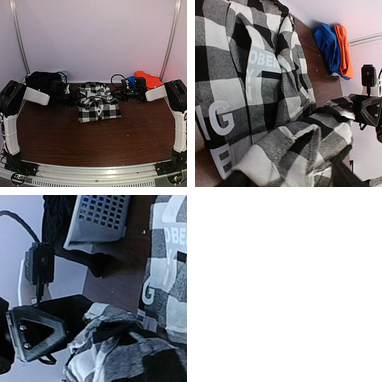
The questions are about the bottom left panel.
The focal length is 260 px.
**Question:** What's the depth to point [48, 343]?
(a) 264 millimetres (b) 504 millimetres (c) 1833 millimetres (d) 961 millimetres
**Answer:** (a)

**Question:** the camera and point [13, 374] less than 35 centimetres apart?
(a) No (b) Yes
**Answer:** (a)

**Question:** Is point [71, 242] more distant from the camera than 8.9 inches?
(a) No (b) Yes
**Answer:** (b)

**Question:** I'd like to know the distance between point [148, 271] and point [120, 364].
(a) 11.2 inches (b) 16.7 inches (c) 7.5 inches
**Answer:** (c)

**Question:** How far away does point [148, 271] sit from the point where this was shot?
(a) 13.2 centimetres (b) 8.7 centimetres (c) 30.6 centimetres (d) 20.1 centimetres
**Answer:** (c)

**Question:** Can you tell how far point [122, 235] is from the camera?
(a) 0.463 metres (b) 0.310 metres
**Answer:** (a)

